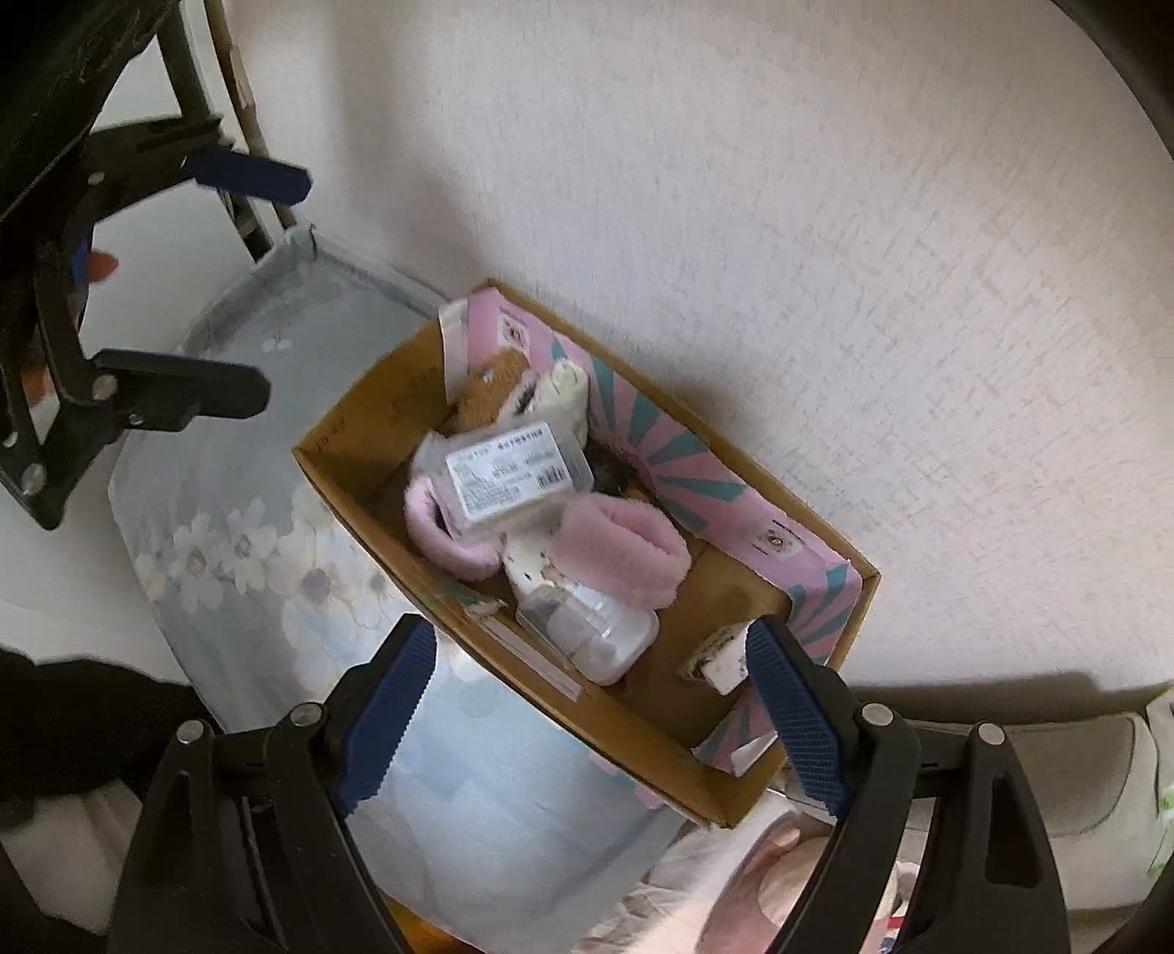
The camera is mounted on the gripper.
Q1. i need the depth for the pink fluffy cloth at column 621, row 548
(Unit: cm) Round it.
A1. 21 cm

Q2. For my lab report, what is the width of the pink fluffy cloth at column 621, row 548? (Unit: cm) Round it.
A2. 7 cm

